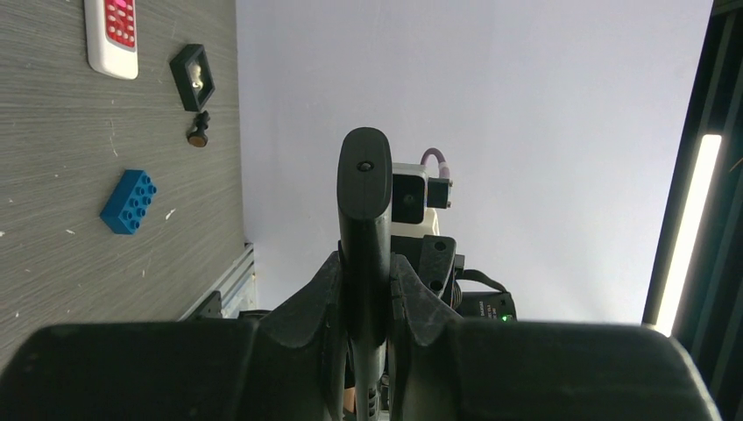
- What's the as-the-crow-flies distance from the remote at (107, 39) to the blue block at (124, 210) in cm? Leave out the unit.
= 16.2
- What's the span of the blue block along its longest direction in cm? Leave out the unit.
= 6.8
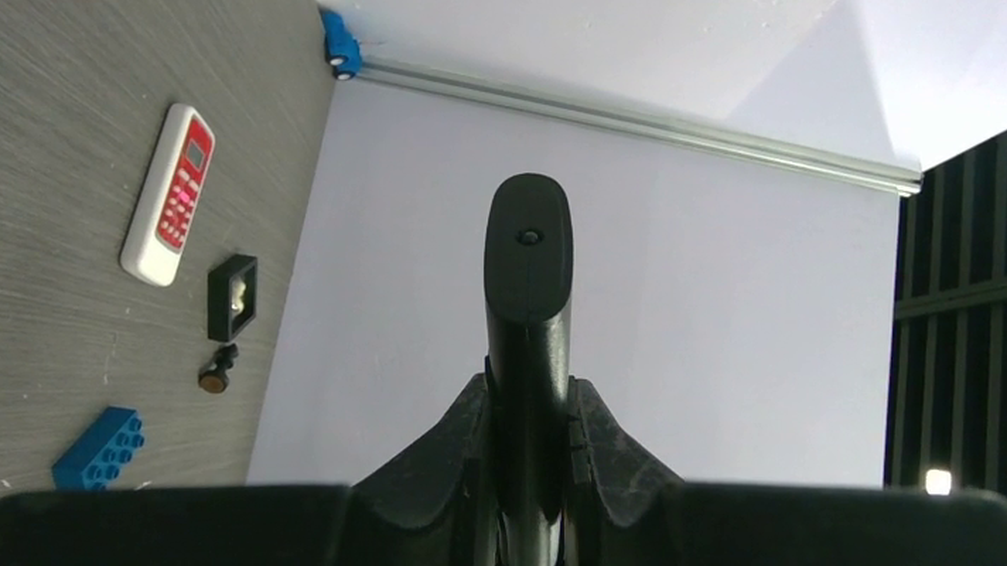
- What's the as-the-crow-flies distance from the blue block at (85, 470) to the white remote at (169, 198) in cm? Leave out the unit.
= 19.5
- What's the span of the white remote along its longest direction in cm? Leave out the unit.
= 13.5
